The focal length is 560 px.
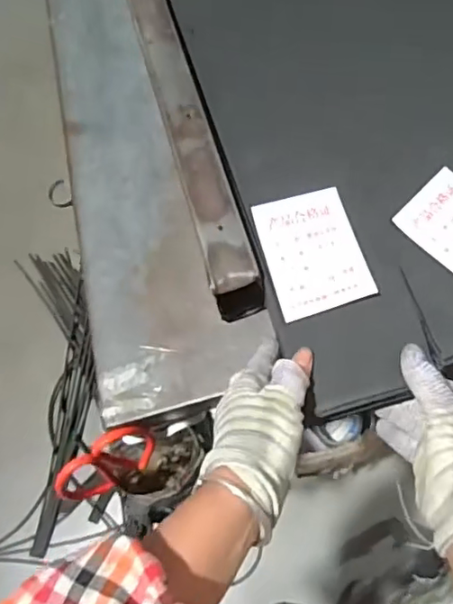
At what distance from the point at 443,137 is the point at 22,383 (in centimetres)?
110.6

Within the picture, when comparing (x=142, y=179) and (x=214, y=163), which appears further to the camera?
(x=142, y=179)

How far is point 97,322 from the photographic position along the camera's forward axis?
21.04 inches

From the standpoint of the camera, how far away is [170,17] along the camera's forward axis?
544mm

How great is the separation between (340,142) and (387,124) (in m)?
0.072

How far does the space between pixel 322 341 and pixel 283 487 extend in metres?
0.112

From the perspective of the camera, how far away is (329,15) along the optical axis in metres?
0.756

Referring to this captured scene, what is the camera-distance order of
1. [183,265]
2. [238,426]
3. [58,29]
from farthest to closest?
1. [58,29]
2. [183,265]
3. [238,426]

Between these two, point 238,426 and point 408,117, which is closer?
point 238,426

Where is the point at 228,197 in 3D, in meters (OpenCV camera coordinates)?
(0.002, -0.088, 0.465)

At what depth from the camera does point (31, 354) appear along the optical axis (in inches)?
56.59

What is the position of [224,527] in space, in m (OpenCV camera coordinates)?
(0.001, 0.128, 0.341)

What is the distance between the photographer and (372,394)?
419mm

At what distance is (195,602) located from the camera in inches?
12.77

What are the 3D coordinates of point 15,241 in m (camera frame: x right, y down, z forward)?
(-0.540, -0.164, 1.512)

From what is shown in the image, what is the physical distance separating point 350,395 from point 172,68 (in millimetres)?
341

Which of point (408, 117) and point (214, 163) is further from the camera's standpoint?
point (408, 117)

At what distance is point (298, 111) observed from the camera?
2.594 ft

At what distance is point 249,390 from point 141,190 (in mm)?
266

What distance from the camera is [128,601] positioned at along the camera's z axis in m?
0.311

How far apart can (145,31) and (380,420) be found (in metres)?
0.423

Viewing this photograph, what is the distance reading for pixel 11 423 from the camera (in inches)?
55.04

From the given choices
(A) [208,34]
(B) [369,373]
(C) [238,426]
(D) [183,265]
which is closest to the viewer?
(C) [238,426]
